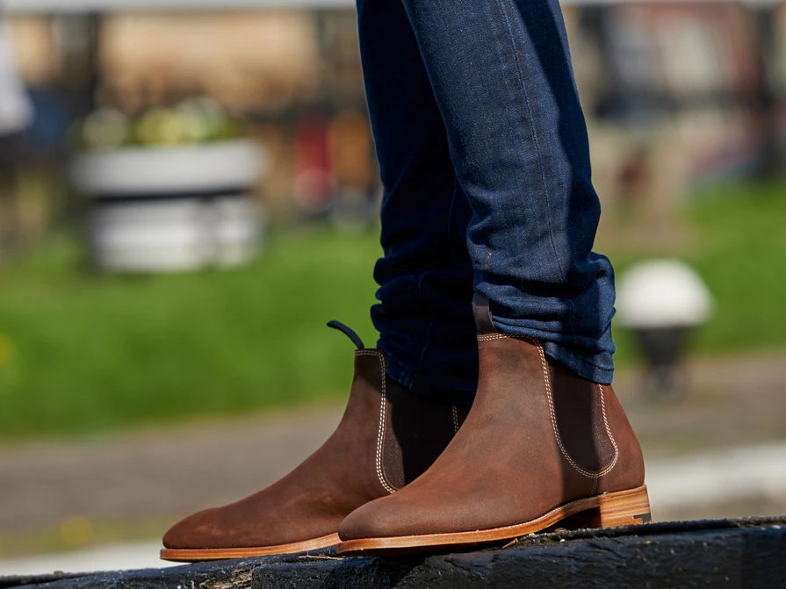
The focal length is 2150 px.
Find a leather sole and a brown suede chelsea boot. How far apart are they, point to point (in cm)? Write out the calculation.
Leather sole: pixel (575, 508), depth ≈ 187.3 cm
Brown suede chelsea boot: pixel (516, 463), depth ≈ 181.1 cm
Difference in the image plane ≈ 6.7 cm
Depth difference = 187.3 - 181.1 = 6.2 cm
Total distance = sqrt(difference in the image plane^2 + depth difference^2) = sqrt(6.7^2 + 6.2^2) = 9.1 cm
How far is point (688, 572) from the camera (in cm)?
159.0
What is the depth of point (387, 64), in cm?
205.3
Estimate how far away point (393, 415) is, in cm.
199.5
